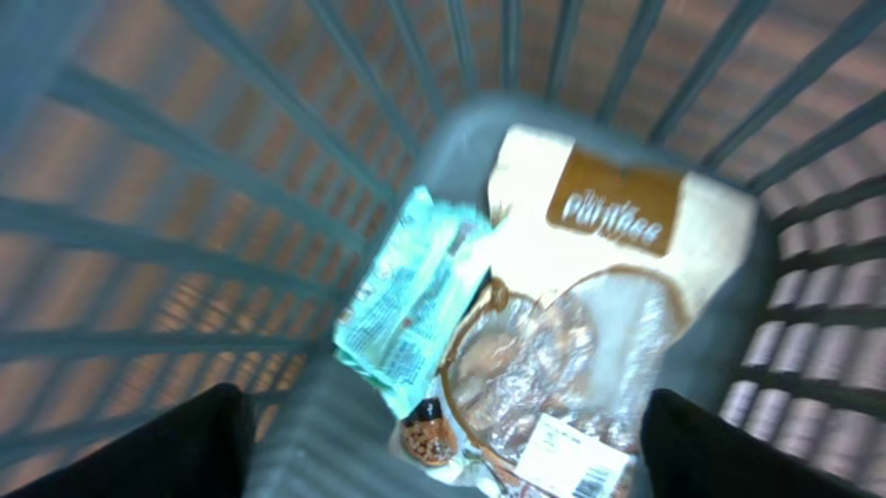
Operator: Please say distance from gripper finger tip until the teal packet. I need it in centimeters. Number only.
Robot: 16.7
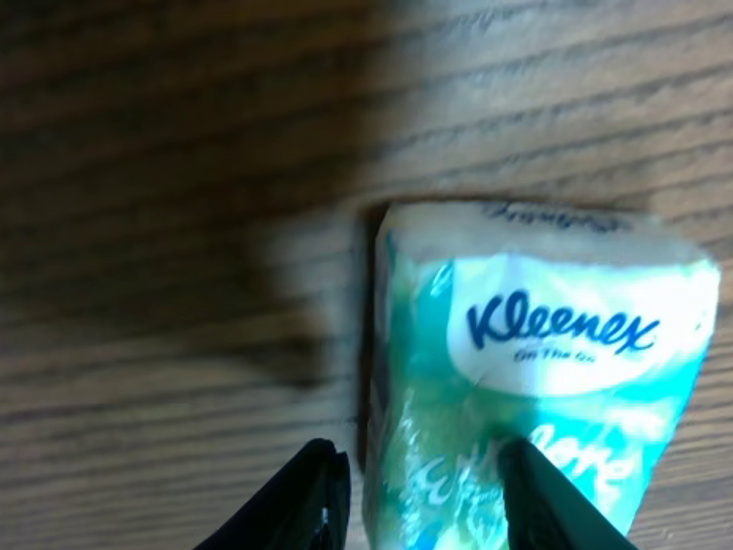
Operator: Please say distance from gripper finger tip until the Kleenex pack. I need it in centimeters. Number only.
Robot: 4.0
